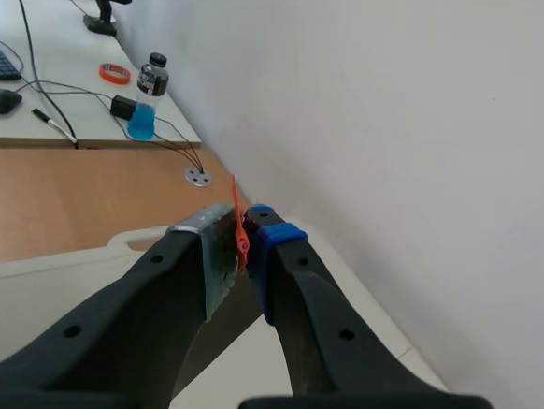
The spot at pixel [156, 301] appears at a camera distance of 8 cm.
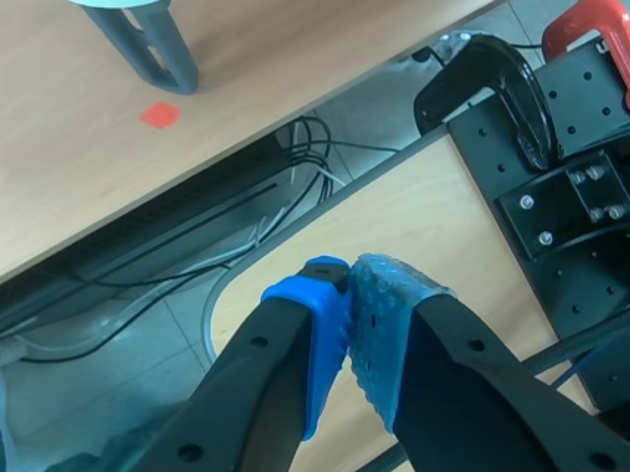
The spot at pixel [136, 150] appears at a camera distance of 45 cm.
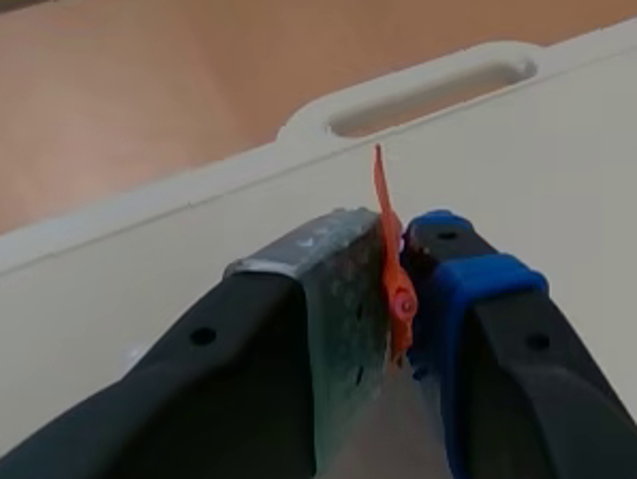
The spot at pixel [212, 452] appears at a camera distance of 9 cm.
